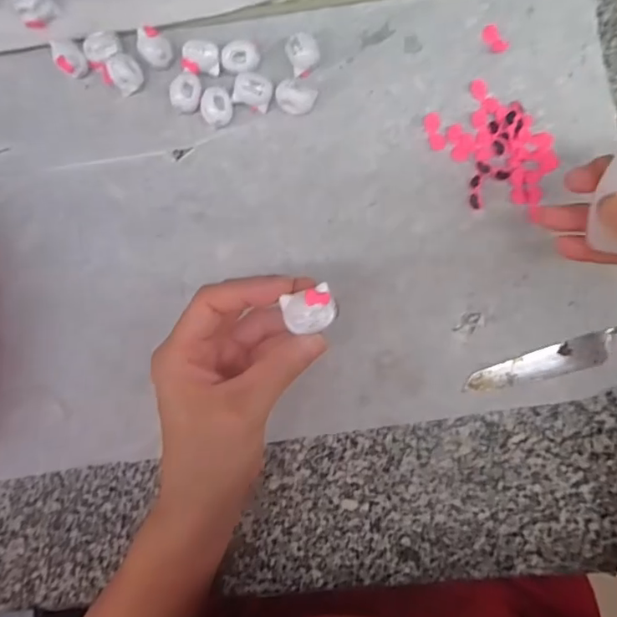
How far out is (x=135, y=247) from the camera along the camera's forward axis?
1.223ft

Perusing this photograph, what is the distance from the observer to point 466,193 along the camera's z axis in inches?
13.85

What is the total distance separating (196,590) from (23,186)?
0.976ft

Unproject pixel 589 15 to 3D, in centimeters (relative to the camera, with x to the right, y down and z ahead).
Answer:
(18.5, -19.3, 34.8)

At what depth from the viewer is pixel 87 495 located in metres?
0.375

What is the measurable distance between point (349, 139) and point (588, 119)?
157mm

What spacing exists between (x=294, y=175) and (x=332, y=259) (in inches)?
2.49

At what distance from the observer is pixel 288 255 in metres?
0.360

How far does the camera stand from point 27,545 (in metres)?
0.379

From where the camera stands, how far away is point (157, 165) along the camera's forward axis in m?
0.375

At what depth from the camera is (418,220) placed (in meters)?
0.355

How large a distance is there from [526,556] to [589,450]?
82 millimetres

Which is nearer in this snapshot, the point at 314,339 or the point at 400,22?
the point at 314,339

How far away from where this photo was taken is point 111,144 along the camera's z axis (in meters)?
0.378

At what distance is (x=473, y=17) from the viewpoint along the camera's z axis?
35.3cm

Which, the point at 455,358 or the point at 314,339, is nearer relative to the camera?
the point at 314,339

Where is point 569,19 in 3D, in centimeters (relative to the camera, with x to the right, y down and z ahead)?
(17.2, -19.1, 34.9)

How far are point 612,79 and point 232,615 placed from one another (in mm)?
490

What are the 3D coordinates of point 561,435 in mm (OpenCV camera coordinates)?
(166, 83, 348)

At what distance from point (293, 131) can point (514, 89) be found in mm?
151
